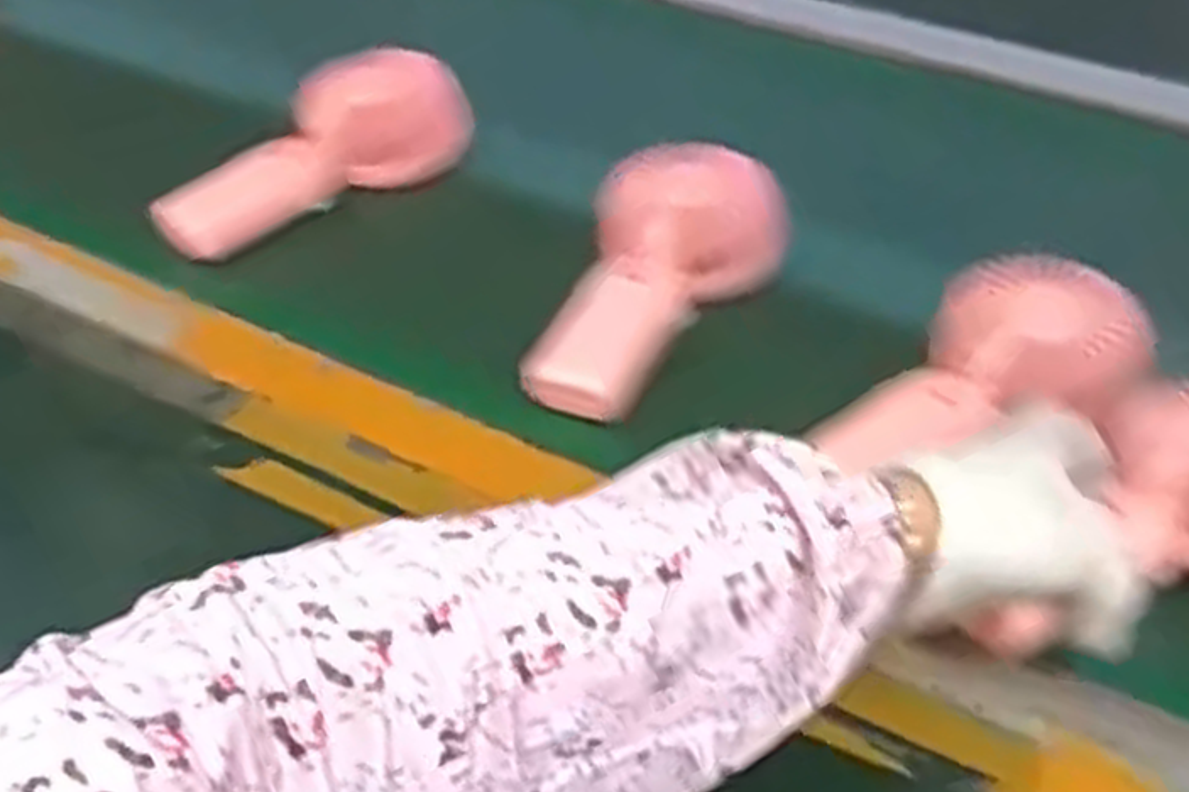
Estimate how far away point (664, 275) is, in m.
0.638
